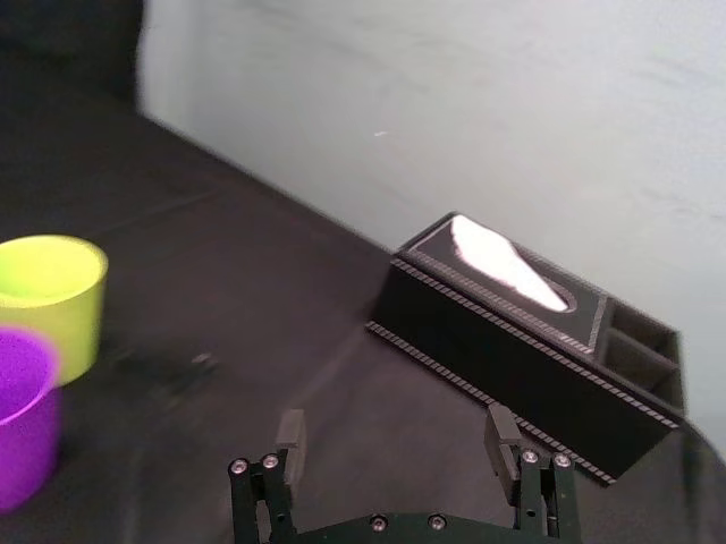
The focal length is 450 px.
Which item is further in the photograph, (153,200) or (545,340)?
(153,200)

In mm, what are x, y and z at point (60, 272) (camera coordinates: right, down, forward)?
(-200, -4, 289)

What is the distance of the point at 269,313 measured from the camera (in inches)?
16.06

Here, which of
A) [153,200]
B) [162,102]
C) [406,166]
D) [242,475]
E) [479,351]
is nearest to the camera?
[242,475]

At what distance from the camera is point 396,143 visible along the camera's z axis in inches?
30.52

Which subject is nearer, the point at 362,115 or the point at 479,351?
the point at 479,351

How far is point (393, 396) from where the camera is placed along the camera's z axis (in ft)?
1.224

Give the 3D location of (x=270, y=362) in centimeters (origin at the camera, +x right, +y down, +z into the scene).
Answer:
(-7.9, 6.8, 36.3)

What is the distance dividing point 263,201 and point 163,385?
30.4 centimetres

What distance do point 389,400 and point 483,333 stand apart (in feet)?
0.309

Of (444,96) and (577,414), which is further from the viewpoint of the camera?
(444,96)

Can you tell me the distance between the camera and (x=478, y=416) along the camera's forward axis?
38.3 cm

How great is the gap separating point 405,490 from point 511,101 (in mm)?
565

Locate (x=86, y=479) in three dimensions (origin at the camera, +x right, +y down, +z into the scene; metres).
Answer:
(-0.161, 0.115, 0.254)

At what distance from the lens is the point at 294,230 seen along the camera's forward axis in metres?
0.530

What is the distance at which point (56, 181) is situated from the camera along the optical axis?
469 millimetres

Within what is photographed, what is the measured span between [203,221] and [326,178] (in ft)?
1.391

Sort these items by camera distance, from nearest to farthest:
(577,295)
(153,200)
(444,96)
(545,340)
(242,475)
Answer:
(242,475)
(545,340)
(577,295)
(153,200)
(444,96)

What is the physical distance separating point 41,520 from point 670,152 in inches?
28.59

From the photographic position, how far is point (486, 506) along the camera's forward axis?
317mm

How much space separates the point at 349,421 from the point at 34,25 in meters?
0.908

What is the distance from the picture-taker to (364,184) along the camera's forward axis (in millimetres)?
841

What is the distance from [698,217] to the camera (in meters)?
0.590
